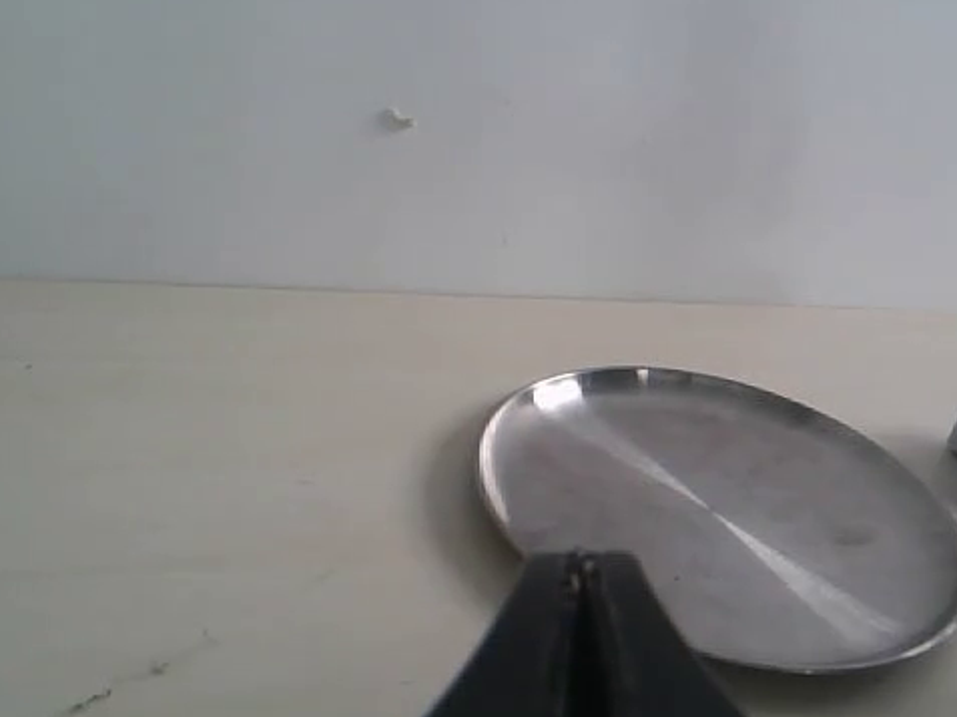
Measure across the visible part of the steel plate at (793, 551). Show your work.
True size ≈ 26.2 cm
Edges: (504, 404), (954, 629)
Size in pixels = √((954 − 504)² + (629 − 404)²) = 503 px
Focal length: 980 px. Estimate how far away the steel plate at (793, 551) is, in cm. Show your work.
Depth = focal length × true size / size in pixels = 980 × 26.2 / 503 = 51.0 cm
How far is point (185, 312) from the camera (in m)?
0.625
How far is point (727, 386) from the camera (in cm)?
64.0
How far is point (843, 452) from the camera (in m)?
0.598
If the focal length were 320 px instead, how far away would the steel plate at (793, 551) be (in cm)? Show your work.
Depth = focal length × true size / size in pixels = 320 × 26.2 / 503 = 16.7 cm
